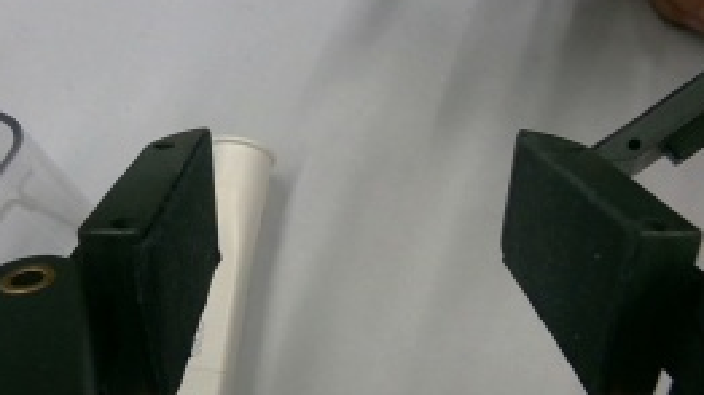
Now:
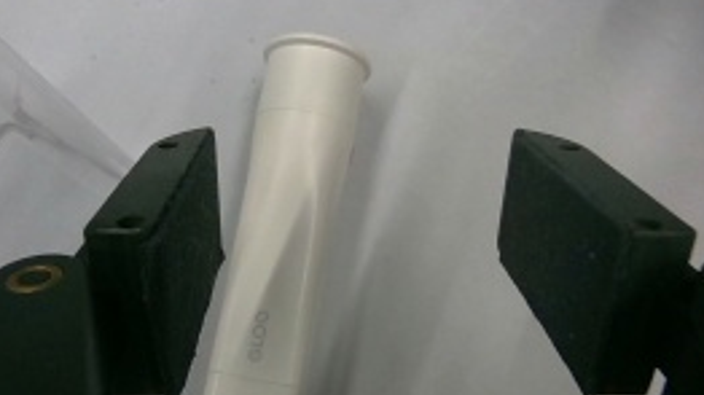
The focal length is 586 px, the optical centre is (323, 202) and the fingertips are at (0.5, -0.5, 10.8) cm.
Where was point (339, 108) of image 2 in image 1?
[253, 186]
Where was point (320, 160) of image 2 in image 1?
[240, 221]
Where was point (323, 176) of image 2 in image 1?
[243, 232]
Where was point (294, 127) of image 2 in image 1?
[222, 198]
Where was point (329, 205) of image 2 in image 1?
[246, 253]
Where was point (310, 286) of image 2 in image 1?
[235, 304]
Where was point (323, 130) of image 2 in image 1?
[242, 200]
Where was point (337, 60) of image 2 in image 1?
[251, 153]
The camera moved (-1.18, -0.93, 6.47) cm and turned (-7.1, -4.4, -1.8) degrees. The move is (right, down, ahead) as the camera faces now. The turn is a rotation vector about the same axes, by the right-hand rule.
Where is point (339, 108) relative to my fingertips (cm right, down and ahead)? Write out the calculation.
Same point in image 1: (253, 186)
Lens distortion: small
Without the rotation = (253, 186) rotated by (7.1, 4.4, 1.8) degrees = (300, 112)
Parallax in x = 300 - 339 = -39 px
Pixels from centre = 300 - 323 = -23 px
Depth = (focal length × move right - pixels from centre × move ahead) / parallax = (586 × (-1.18) - (-23) × 6.47) / (-39) = (-691.48 - (-148.81)) / (-39) = -542.67 / (-39) = 13.9 cm
Right of the camera = (x - centre x) × depth / focal length = (339 - 323) × 13.9 / 586 = 0.4 cm
Down from the camera = (y - centre y) × depth / focal length = (108 - 202) × 13.9 / 586 = -2.2 cm
From the fingertips = (right, down, depth) - fingertips = (0.4, -2.2, 13.9) - (0.5, -0.5, 10.8) = (-0.1, -1.7, 3.1) cm
Would the fingertips close on that exact spot? no
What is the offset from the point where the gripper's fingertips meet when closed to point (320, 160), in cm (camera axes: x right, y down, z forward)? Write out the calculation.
Same point in image 1: (240, 221)
Lens distortion: small
Without the rotation = (240, 221) rotated by (7.1, 4.4, 1.8) degrees = (286, 146)
Parallax in x = 286 - 320 = -34 px
Pixels from centre = 286 - 323 = -37 px
Depth = (focal length × move right - pixels from centre × move ahead) / parallax = (586 × (-1.18) - (-37) × 6.47) / (-34) = (-691.48 - (-239.39)) / (-34) = -452.09 / (-34) = 13.3 cm
Right of the camera = (x - centre x) × depth / focal length = (320 - 323) × 13.3 / 586 = -0.1 cm
Down from the camera = (y - centre y) × depth / focal length = (160 - 202) × 13.3 / 586 = -1.0 cm
From the fingertips = (right, down, depth) - fingertips = (-0.1, -1.0, 13.3) - (0.5, -0.5, 10.8) = (-0.6, -0.5, 2.5) cm
Would the fingertips close on that exact spot? no
